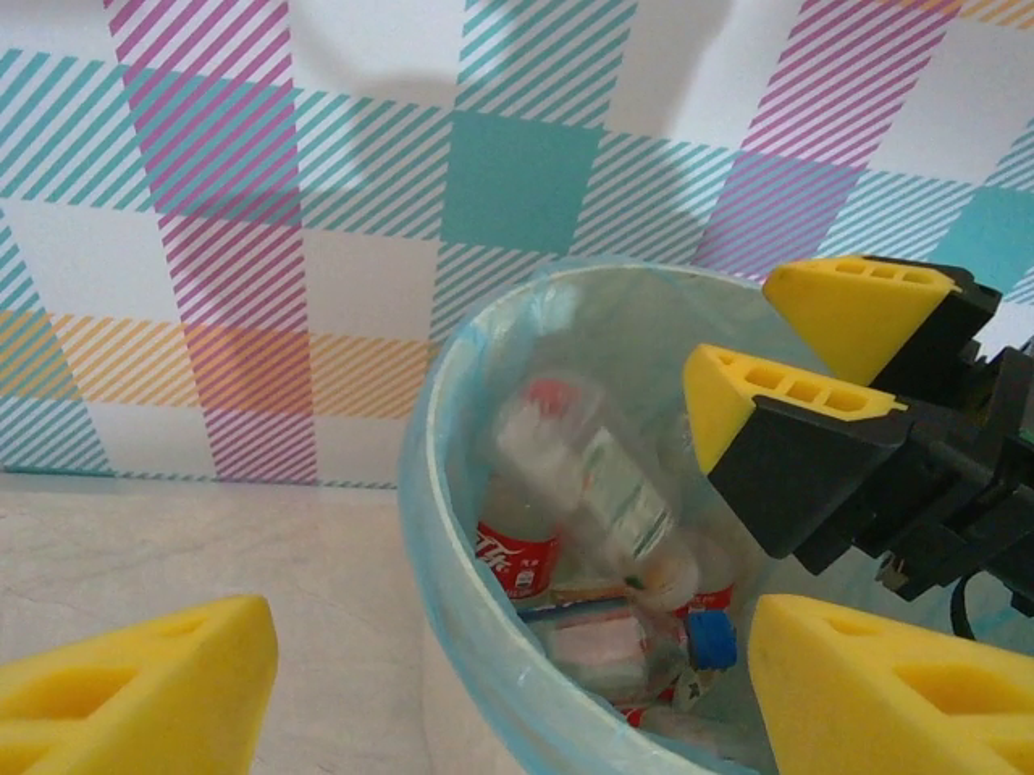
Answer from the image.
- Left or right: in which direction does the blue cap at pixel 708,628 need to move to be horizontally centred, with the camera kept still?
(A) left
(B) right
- (A) left
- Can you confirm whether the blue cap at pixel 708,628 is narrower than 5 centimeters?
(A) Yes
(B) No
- (A) Yes
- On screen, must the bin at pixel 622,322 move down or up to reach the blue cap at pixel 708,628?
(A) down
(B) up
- (A) down
